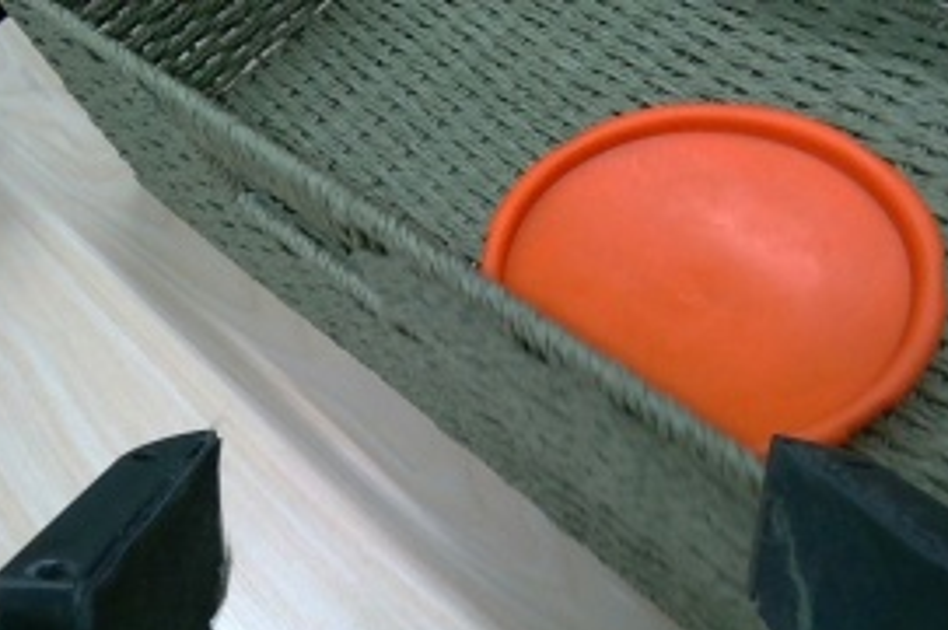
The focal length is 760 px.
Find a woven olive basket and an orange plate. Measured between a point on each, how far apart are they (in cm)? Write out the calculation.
Woven olive basket: pixel (334, 127), depth ≈ 36.9 cm
Orange plate: pixel (715, 236), depth ≈ 27.2 cm
Offset in the image plane ≈ 16.5 cm
Depth offset = 36.9 − 27.2 = 9.7 cm
Straight-line distance = √(offset in the image plane² + depth offset²) = √(16.5² + 9.7²) = 19.1 cm
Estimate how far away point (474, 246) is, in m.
0.31
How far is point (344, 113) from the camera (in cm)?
37.2
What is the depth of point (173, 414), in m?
0.32
